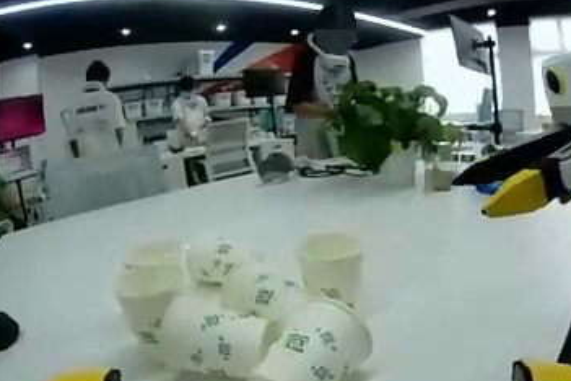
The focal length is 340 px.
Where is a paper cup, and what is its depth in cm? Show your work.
Pixel: (331, 258)
Edges: (301, 270), (361, 270)
Apparent size = 361 - 301 = 60 px
Physical size ~ 5.8 cm
Distance = focal length * physical size / apparent size = 340 * 5.8 / 60 = 32.9 cm
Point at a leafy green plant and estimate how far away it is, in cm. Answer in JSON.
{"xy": [374, 121], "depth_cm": 82.8}
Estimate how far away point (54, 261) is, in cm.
55.4
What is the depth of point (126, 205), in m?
0.992
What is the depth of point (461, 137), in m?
0.889
